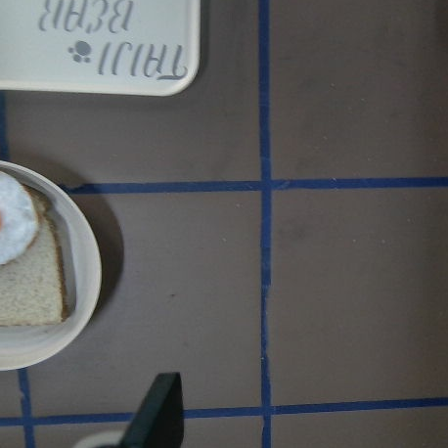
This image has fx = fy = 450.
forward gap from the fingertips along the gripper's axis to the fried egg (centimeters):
25.0
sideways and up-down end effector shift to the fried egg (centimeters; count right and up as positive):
-26.4, +3.2
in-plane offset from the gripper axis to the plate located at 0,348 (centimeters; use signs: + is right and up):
-29.0, -10.3
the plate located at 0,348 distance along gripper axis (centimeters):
27.2
